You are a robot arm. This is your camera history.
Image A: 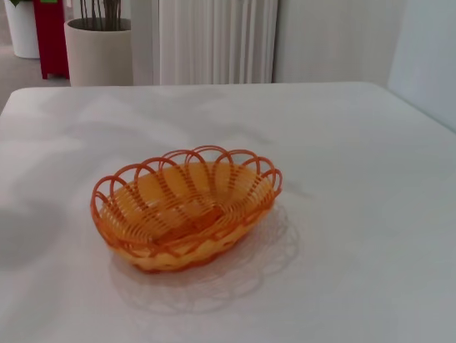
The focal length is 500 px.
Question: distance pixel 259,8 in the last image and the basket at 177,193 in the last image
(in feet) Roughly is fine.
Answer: 4 feet.

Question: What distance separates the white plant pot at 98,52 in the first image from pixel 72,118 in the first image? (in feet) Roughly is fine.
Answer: 6 feet.

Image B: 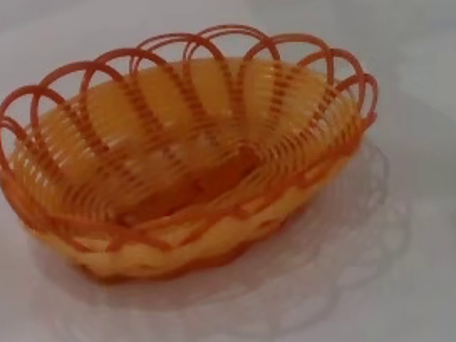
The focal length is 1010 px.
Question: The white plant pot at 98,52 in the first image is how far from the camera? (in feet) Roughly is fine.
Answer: 8 feet.

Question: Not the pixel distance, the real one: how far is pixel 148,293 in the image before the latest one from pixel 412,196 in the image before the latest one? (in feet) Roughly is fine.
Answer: 1 foot.

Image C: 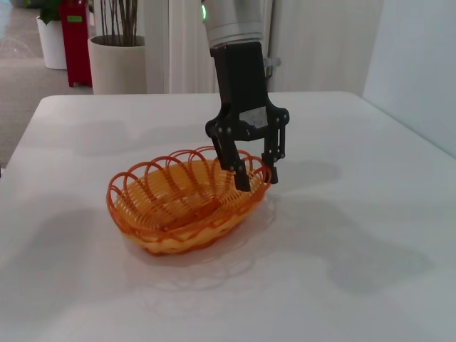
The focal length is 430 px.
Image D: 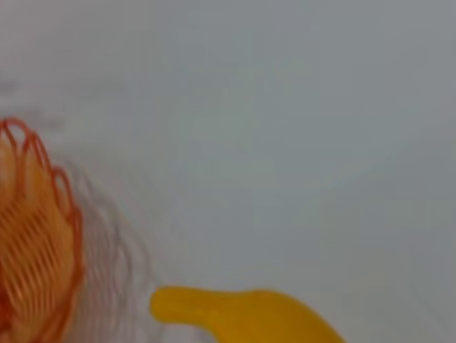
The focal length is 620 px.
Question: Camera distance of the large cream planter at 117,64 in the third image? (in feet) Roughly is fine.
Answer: 8 feet.

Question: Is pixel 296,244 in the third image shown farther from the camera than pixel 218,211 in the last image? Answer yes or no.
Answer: Yes.

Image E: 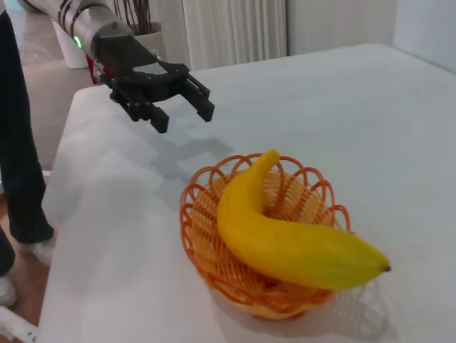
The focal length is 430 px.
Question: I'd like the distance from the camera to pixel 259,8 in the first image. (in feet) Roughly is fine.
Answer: 5 feet.

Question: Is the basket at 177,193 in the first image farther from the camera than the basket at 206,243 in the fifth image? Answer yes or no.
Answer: Yes.

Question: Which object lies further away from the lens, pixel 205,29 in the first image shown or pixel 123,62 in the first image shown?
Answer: Pixel 123,62 in the first image shown.

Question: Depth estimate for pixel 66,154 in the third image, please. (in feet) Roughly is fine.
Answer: 2 feet.

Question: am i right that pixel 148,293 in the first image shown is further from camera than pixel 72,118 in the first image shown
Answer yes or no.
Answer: No.

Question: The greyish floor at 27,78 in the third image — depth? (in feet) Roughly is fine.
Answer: 11 feet.

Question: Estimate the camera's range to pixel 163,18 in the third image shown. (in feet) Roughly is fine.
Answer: 6 feet.

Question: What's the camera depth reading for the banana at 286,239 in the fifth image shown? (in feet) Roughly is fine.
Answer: 1 foot.

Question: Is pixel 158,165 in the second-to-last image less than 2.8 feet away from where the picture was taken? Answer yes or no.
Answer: Yes.

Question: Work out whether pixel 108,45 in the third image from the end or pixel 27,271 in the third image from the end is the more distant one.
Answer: Pixel 108,45 in the third image from the end.

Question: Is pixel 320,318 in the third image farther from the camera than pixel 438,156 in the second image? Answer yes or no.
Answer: No.

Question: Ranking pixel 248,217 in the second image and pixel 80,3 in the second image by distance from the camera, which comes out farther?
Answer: Pixel 80,3 in the second image.

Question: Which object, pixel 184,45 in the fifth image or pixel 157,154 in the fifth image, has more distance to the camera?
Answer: Pixel 184,45 in the fifth image.

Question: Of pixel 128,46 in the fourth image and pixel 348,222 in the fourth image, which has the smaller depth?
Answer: Pixel 348,222 in the fourth image.

